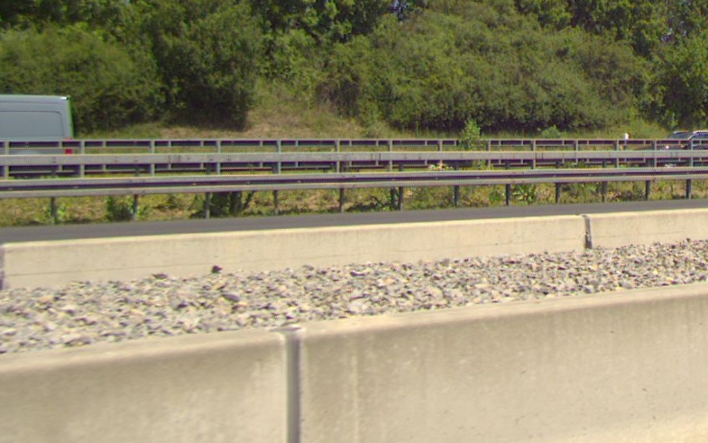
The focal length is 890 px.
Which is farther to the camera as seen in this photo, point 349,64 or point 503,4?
point 503,4

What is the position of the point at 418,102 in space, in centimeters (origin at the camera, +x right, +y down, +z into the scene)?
(297, -533, 4172)

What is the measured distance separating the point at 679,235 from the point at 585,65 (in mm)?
42881

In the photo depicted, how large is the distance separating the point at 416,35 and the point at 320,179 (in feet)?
89.3

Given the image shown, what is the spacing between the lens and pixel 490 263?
515cm

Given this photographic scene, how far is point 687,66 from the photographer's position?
46241 millimetres

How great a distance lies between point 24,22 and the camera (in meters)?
38.3

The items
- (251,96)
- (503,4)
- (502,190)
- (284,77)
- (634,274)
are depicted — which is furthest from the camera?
(503,4)

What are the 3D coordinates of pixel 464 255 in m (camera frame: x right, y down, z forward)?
(0.67, 0.20, 5.41)

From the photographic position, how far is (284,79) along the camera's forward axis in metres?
42.2

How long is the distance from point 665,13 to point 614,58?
513 inches

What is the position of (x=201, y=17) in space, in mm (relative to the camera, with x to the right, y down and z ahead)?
(-6231, -8221, 38611)

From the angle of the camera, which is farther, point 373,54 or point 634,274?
point 373,54

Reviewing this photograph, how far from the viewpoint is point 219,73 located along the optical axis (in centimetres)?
3888

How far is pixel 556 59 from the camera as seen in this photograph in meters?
45.9

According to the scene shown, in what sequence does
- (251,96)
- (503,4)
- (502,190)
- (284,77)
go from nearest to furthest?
(502,190), (251,96), (284,77), (503,4)

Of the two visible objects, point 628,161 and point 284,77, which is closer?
point 628,161

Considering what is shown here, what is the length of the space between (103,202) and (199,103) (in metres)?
22.2

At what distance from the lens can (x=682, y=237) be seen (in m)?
5.99

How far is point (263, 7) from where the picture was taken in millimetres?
43296

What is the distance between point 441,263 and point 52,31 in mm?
35408

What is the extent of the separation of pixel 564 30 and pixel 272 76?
1615cm

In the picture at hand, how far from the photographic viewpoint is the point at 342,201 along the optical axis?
797 inches
